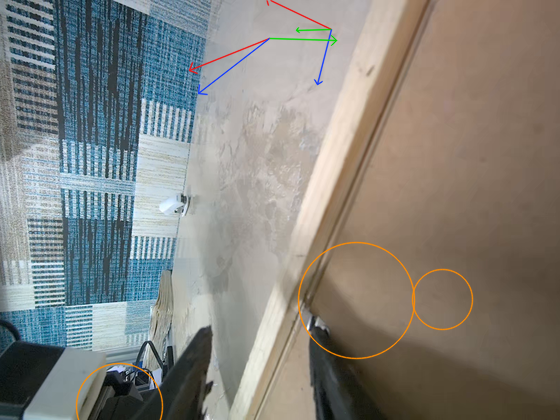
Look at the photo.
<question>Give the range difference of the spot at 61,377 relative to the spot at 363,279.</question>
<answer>0.022 meters</answer>
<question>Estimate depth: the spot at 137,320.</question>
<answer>0.708 meters</answer>
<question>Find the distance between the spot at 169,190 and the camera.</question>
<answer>0.584 meters</answer>
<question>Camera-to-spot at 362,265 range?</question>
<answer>0.091 meters</answer>
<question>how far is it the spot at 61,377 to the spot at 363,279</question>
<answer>0.154 meters</answer>
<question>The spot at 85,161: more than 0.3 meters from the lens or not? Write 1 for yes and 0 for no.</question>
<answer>1</answer>
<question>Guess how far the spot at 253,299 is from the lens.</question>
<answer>0.179 meters</answer>
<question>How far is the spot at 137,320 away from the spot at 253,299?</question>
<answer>0.728 meters</answer>
